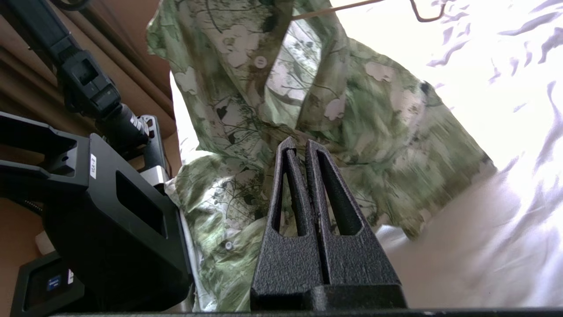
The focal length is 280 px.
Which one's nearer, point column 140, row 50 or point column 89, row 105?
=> Point column 89, row 105 is in front.
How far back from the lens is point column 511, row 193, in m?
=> Maybe 0.349 m.
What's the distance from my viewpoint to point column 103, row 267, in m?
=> Point column 103, row 267 sits about 0.387 m away.
